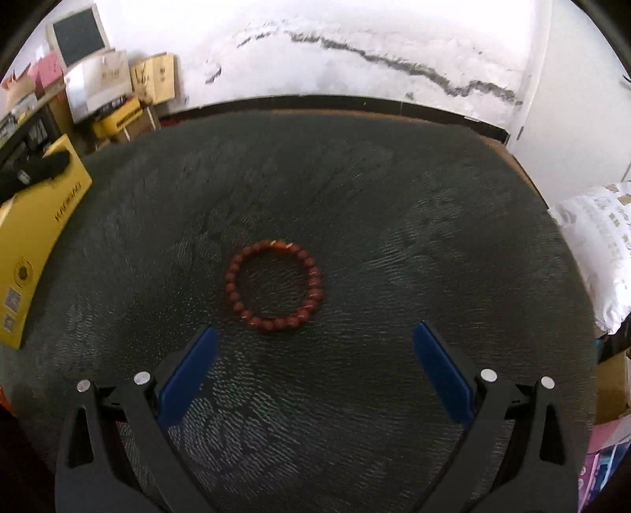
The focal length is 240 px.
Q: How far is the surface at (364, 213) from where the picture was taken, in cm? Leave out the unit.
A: 19.2
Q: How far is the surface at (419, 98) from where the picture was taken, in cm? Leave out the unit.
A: 113.3
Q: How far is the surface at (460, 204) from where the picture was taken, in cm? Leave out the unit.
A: 19.9
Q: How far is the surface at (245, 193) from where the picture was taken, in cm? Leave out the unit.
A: 21.0
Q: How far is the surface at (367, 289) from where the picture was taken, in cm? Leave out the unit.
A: 15.5
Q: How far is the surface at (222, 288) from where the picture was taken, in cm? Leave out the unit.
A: 15.8
